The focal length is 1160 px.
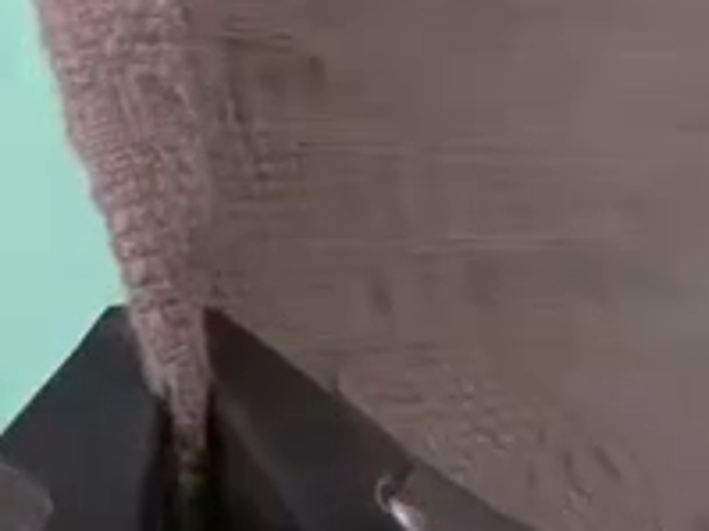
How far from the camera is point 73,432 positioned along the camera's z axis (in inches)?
3.04

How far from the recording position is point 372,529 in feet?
0.23

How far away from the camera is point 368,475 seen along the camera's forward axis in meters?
0.08

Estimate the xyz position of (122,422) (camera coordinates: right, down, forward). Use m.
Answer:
(-0.016, 0.011, 0.080)

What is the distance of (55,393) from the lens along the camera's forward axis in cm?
8.5

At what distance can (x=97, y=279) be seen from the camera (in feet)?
1.92

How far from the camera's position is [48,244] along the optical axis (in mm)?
599

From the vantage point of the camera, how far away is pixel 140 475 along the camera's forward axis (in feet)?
0.24

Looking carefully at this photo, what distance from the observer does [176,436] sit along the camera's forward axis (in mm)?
88

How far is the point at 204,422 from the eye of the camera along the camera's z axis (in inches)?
3.47
